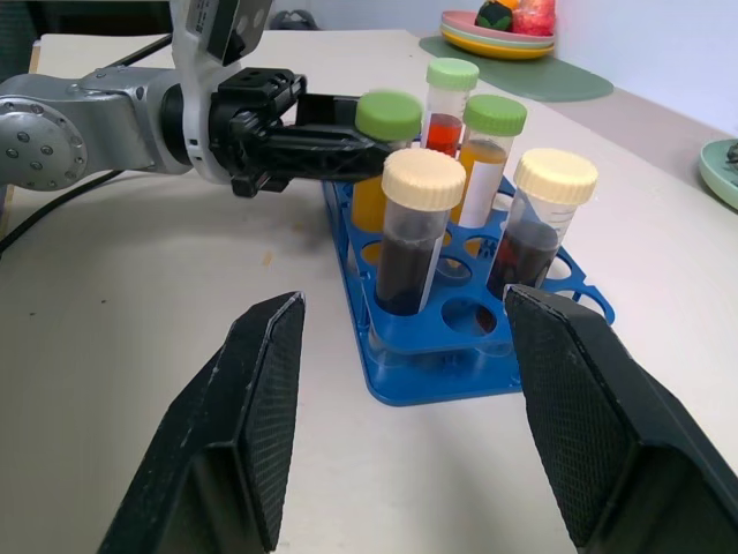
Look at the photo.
Weighing pixel (232, 368) against pixel (209, 174) for camera distance, the nearer is pixel (232, 368).
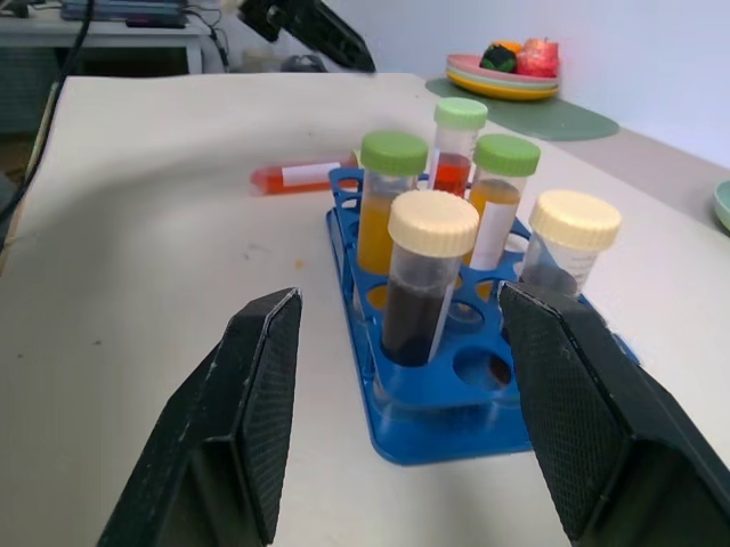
Weighing pixel (29, 233) against pixel (424, 427) for camera distance, the nearer is pixel (424, 427).
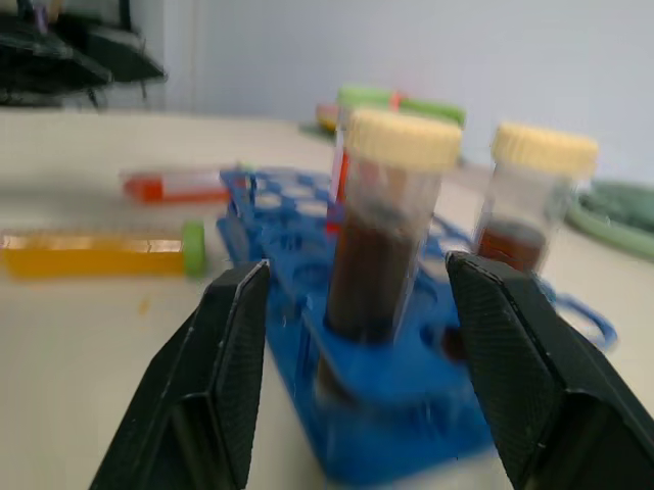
Weighing pixel (425, 130) against pixel (519, 160) for camera distance, the nearer is pixel (425, 130).
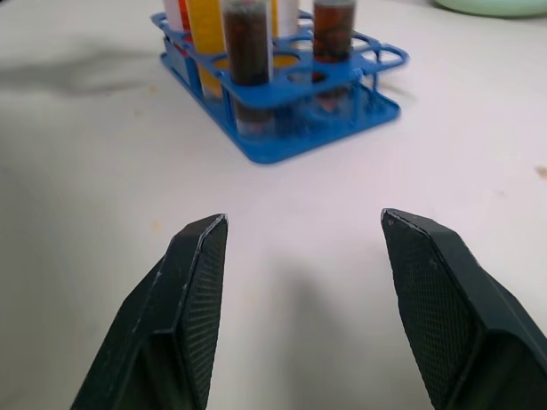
Weighing pixel (316, 323) against pixel (288, 29) for camera distance, the nearer is pixel (316, 323).
